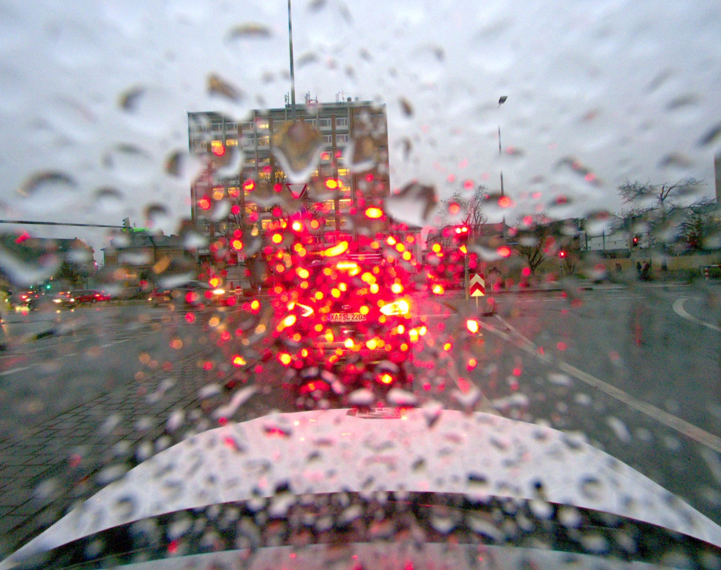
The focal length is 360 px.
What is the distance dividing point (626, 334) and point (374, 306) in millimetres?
6587

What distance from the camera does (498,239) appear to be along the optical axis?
1492 cm

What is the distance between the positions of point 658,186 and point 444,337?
49.4 metres

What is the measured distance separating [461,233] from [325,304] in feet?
28.7

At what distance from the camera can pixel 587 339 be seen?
758cm

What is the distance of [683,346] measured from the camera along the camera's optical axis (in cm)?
650

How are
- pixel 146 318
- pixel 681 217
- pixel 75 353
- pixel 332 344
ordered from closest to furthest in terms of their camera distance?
pixel 332 344 < pixel 75 353 < pixel 681 217 < pixel 146 318

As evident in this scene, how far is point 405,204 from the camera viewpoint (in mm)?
15647

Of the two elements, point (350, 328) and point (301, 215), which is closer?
point (350, 328)

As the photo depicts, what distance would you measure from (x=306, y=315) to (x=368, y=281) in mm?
928

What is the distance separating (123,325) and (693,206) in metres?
76.0

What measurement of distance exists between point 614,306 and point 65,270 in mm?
76892

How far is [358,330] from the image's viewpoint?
483 cm

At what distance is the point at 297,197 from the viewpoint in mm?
12711

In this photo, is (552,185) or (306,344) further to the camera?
(552,185)

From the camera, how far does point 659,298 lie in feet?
44.5

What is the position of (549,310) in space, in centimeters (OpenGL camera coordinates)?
(610, -81, -1161)

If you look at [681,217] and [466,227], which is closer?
[466,227]

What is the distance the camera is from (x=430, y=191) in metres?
15.4

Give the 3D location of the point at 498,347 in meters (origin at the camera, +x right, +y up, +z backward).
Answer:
(4.56, -2.02, -11.99)

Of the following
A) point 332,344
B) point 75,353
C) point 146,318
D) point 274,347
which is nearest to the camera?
point 332,344

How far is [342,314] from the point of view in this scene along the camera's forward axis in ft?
15.9

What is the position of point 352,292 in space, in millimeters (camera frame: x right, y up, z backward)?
(-109, -92, -4906)
